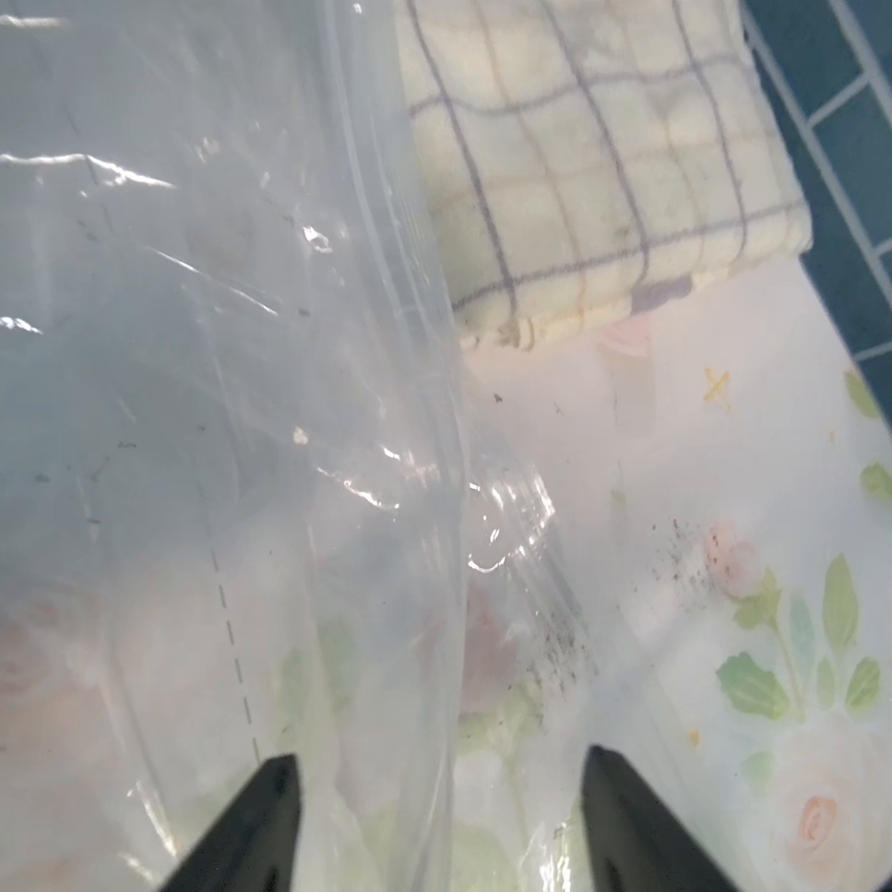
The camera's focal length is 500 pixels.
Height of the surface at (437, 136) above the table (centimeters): 4.6
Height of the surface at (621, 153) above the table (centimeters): 4.9
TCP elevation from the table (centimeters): 10.5
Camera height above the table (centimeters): 20.0
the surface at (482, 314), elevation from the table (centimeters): 4.4
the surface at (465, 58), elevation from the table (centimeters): 4.6
